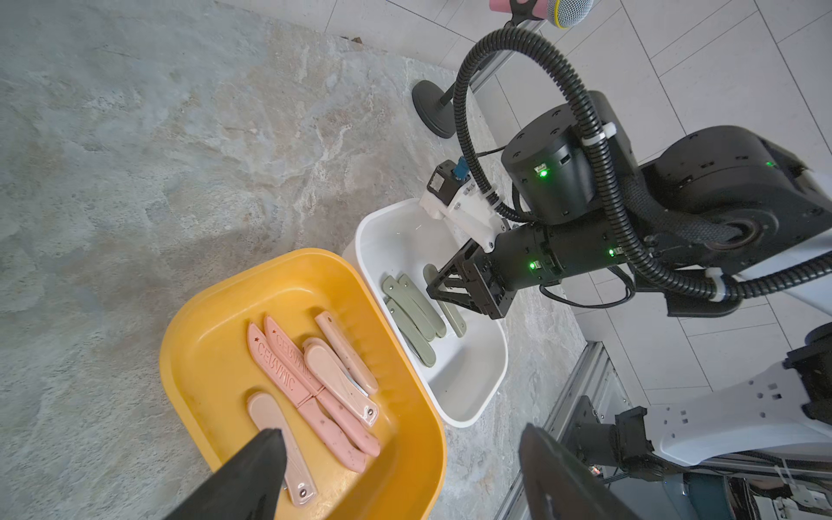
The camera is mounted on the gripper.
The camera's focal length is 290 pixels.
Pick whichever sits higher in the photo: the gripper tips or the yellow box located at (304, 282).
the yellow box located at (304, 282)
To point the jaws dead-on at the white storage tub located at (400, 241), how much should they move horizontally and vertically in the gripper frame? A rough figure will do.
1 cm to the left, then 7 cm down
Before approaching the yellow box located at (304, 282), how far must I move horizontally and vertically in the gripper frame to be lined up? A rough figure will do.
10 cm to the left, then 6 cm down
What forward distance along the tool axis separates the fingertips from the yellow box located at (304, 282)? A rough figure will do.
~20 cm
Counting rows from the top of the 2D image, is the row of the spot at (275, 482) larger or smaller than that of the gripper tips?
larger
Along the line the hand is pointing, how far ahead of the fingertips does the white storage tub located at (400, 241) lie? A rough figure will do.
~32 cm
